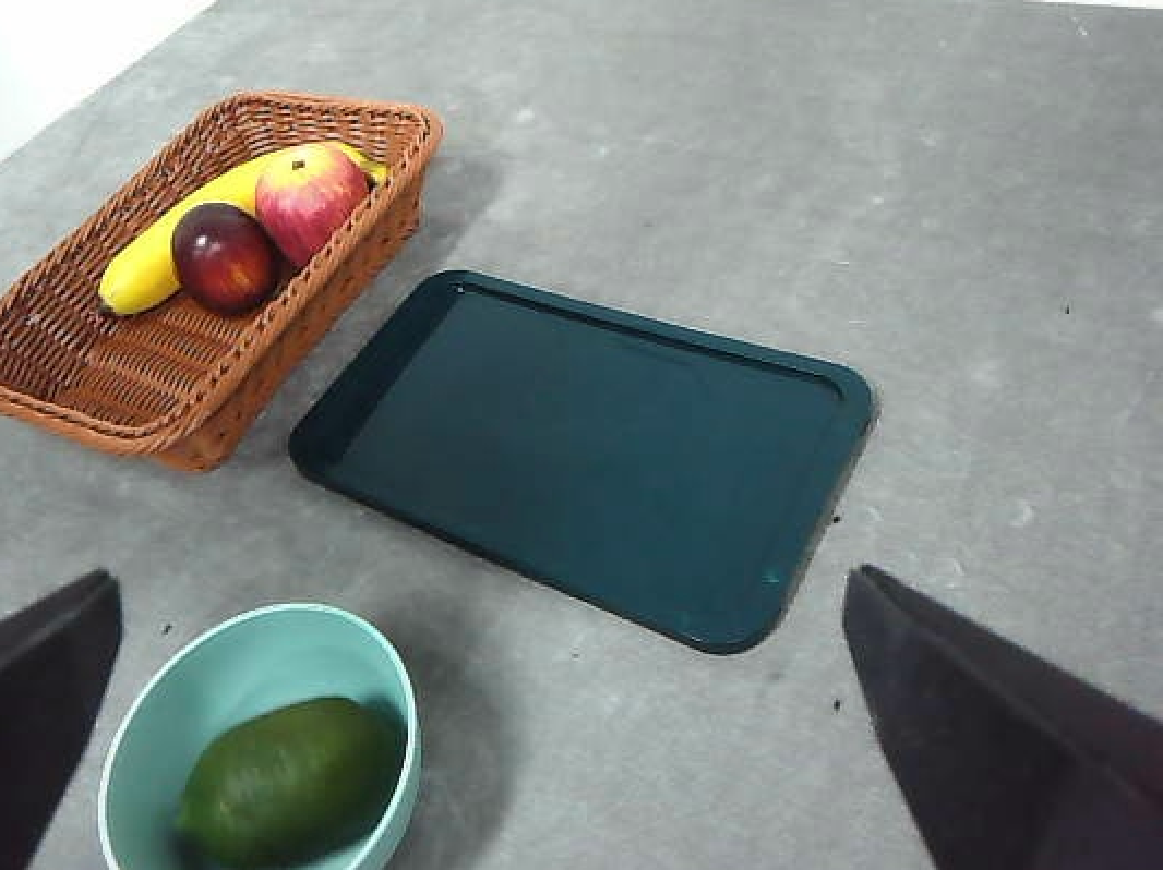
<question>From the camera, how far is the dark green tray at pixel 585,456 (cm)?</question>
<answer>Its depth is about 48.7 cm.</answer>
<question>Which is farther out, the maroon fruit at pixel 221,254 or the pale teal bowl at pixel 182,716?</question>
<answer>The maroon fruit is further away.</answer>
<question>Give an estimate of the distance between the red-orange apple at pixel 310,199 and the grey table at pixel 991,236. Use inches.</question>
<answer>That's roughly 14.9 in.</answer>
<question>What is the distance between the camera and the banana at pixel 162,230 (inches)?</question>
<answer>The depth is 24.3 in.</answer>
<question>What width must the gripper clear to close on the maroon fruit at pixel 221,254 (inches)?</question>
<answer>About 2.4 in across.</answer>
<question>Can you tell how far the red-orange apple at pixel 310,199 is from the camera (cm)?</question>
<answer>57.1 cm or so.</answer>
